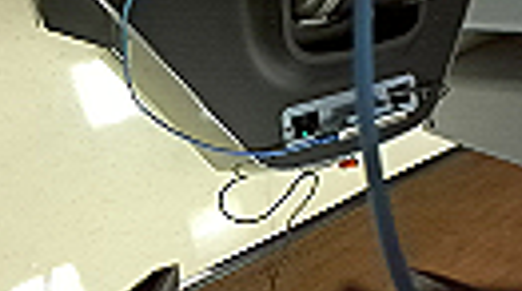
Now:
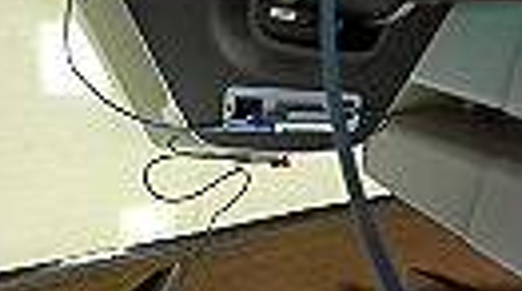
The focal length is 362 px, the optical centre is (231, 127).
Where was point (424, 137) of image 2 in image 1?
[484, 82]
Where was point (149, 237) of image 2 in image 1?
[233, 251]
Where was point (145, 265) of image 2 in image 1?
[235, 278]
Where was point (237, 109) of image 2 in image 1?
[296, 129]
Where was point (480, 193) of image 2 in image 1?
out of view
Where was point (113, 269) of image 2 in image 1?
[208, 289]
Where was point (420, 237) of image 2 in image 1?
[502, 178]
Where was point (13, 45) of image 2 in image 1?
[68, 115]
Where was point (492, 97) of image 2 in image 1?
out of view
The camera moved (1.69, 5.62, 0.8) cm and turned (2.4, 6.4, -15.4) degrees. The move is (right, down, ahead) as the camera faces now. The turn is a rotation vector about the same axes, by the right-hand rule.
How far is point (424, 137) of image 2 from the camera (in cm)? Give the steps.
In image 1: (484, 82)
Lens distortion: small
Corrected for the turn = (484, 82) rotated by (-2.4, -6.4, 15.4) degrees = (429, 159)
Shift in y = 159 - 137 = 22 px
Pixels from centre = 159 - 127 = 32 px
Depth = (focal length · move down - pixels from centre · move ahead) / shift = (362 · 5.62 - 32 · 0.8) / 22 = (2034.44 - 25.6) / 22 = 2008.84 / 22 = 91.3 cm
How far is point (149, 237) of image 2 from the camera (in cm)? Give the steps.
In image 1: (233, 251)
Lens distortion: small
Corrected for the turn = (233, 251) rotated by (-2.4, -6.4, 15.4) degrees = (157, 260)
Shift in y = 260 - 237 = 23 px
Pixels from centre = 260 - 127 = 133 px
Depth = (focal length · move down - pixels from centre · move ahead) / shift = (362 · 5.62 - 133 · 0.8) / 23 = (2034.44 - 106.4) / 23 = 1928.04 / 23 = 83.8 cm
